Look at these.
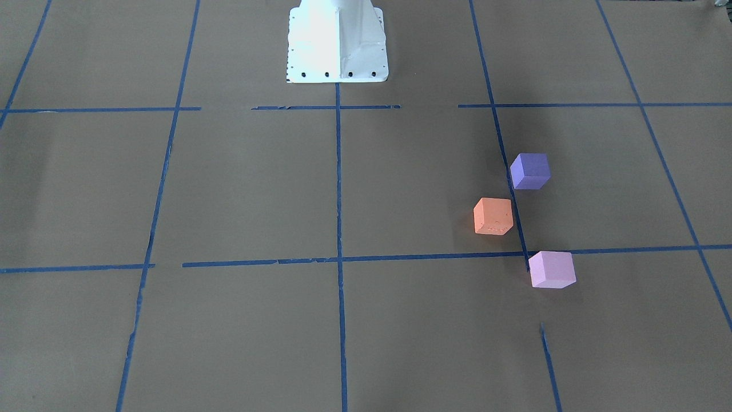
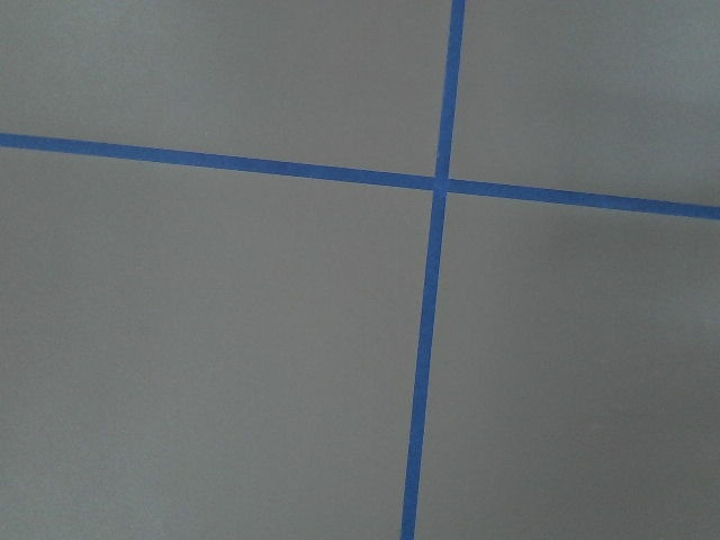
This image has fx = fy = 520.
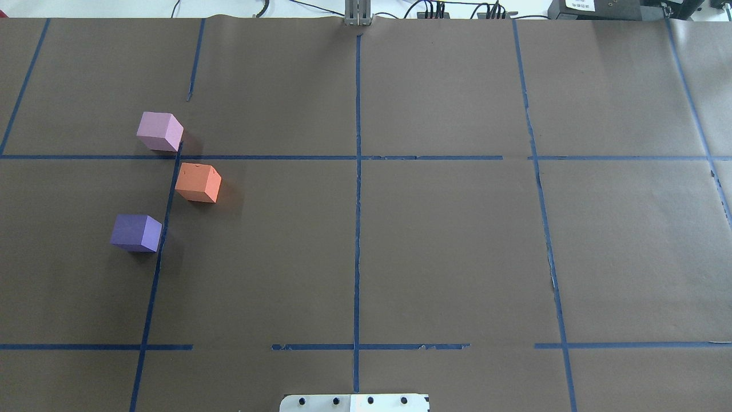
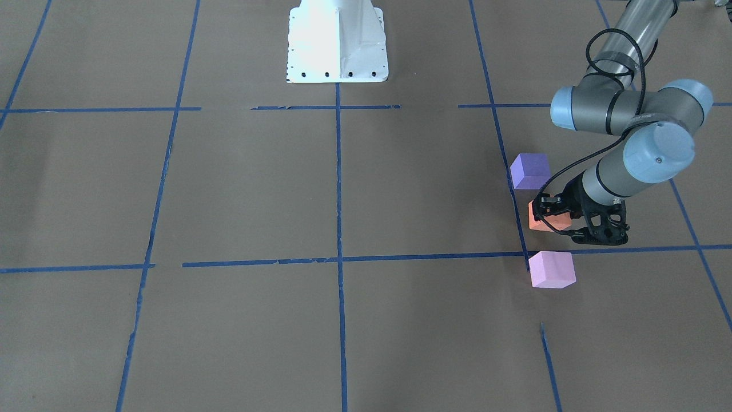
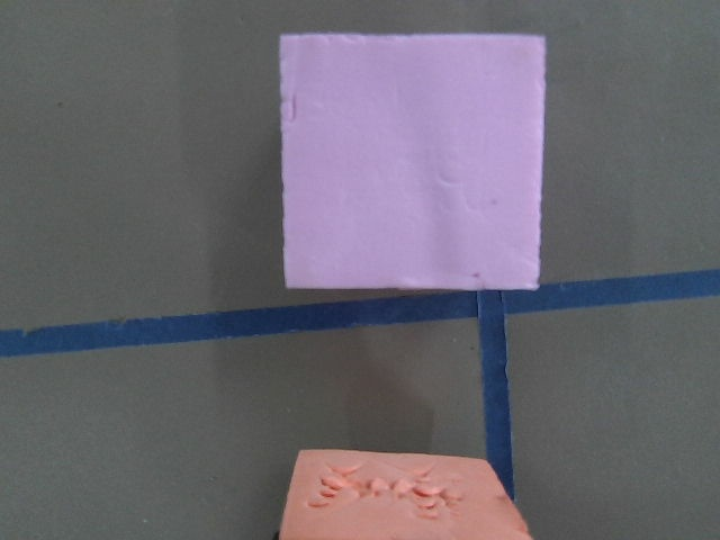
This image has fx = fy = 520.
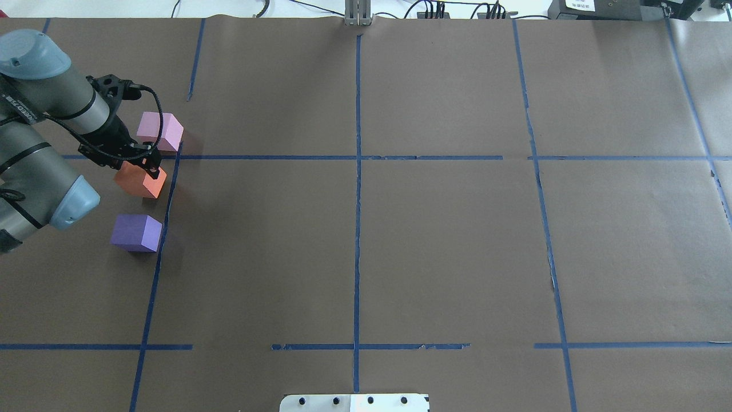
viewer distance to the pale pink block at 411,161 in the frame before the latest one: 12 centimetres
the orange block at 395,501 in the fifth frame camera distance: 14 centimetres
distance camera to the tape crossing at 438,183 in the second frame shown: 39 centimetres
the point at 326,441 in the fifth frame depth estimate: 19 centimetres
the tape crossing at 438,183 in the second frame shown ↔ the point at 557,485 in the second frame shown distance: 24 centimetres
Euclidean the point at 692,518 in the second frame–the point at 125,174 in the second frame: 50 centimetres
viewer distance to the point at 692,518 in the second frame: 39 centimetres
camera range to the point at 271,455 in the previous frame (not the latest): 19 centimetres
